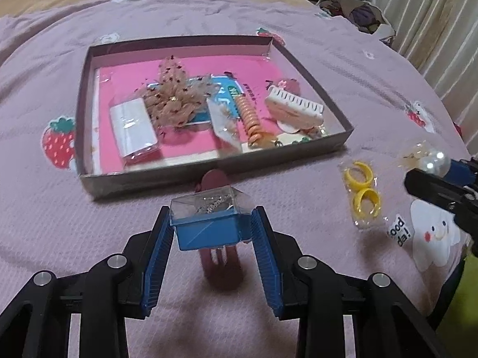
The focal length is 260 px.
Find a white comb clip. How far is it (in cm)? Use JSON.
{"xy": [288, 107], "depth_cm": 28.7}
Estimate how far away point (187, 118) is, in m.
0.262
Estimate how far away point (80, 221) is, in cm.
19.9
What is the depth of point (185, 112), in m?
0.264
